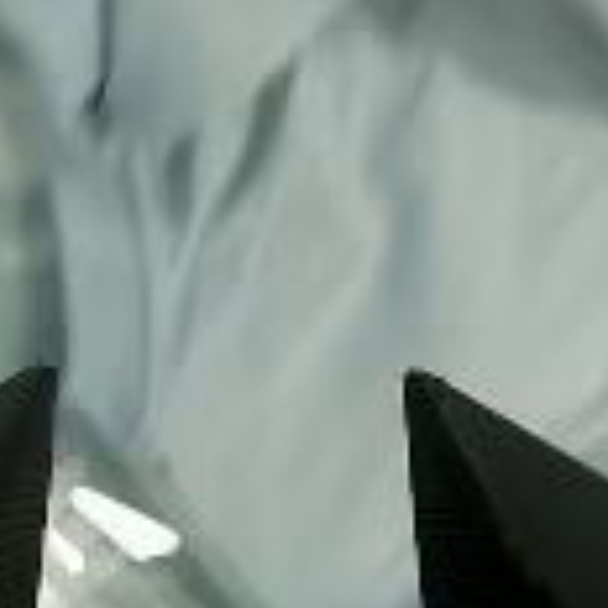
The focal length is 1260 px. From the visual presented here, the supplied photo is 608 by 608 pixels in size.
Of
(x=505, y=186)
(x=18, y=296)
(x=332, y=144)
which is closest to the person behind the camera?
(x=18, y=296)

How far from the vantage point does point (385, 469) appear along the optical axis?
1.433ft

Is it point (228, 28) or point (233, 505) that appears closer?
point (228, 28)

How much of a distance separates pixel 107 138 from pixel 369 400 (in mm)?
143

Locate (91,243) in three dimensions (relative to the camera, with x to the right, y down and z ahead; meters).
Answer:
(-0.056, -0.016, 0.330)

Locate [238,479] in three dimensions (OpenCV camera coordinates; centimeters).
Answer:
(-2.0, 5.4, 39.3)

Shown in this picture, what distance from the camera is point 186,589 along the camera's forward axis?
1.291ft

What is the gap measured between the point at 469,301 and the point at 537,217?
40mm

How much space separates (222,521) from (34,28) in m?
0.168

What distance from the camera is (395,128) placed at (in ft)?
1.278

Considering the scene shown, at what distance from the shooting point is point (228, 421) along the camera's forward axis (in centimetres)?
38.2

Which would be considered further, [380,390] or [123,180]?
[380,390]

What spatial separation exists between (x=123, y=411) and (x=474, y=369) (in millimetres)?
148

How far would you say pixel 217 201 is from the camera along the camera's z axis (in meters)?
0.353

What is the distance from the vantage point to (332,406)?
410 mm

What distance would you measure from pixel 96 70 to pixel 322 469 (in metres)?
0.163

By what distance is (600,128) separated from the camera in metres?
0.455

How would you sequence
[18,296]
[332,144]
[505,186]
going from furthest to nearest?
[505,186] > [332,144] > [18,296]

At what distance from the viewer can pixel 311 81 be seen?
0.361 meters

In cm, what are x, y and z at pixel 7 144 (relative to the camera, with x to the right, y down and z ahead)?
(-7.3, -3.9, 30.6)

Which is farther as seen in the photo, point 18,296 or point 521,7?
point 521,7

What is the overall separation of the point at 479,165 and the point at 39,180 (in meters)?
0.164

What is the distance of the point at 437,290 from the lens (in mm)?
426
